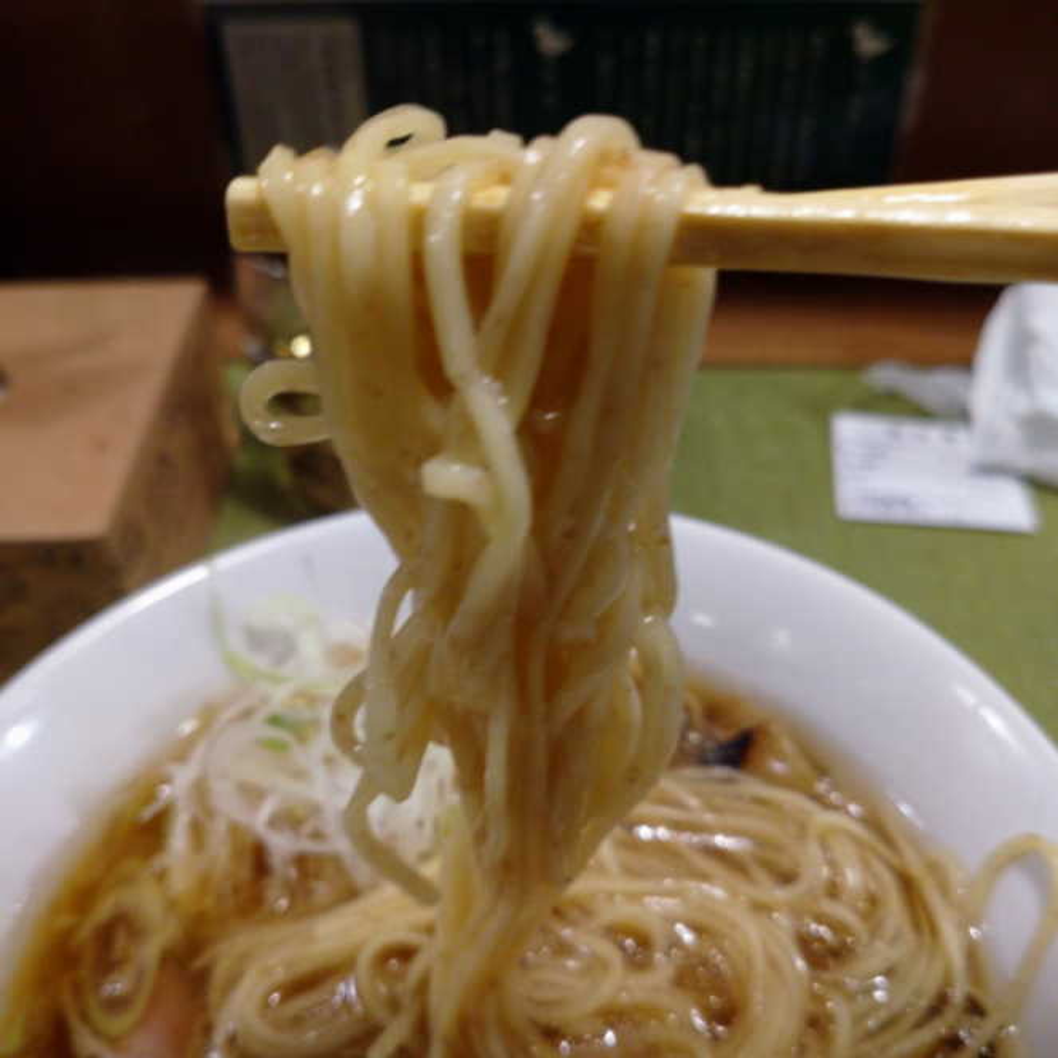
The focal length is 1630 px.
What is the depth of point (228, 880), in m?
0.35
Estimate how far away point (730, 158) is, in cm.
51.7
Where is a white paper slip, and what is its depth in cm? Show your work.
Pixel: (921, 476)
Opposite edges: (832, 447), (1036, 514)
Span in pixels = √((1036 - 832)² + (514 - 447)²) = 215 px
Real span ≈ 6.0 cm
Depth = focal length · real span / span in pixels = 1630 · 6.0 / 215 = 45.5 cm
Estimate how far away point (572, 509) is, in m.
0.28
